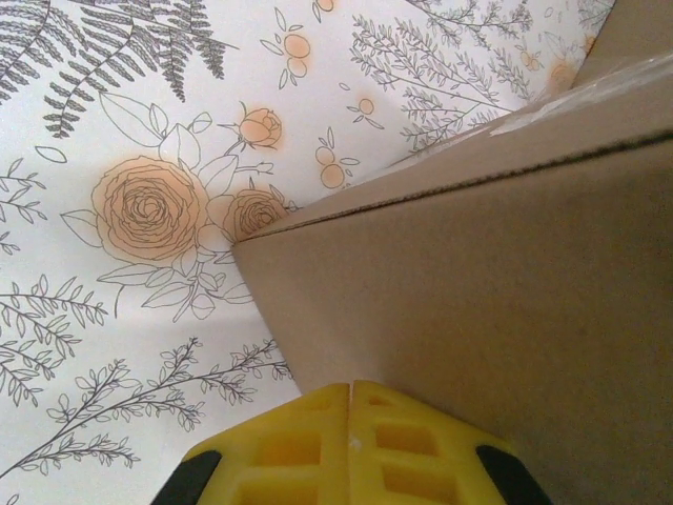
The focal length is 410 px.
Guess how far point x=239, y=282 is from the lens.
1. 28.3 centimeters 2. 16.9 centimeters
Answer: 2
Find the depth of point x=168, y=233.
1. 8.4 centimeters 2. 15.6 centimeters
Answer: 2
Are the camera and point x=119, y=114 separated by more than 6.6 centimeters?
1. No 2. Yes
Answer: 2
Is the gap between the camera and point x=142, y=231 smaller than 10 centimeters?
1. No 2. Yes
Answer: 1
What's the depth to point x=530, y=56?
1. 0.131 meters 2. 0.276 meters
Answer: 2
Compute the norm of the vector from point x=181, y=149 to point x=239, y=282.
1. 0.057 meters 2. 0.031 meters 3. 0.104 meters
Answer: 1
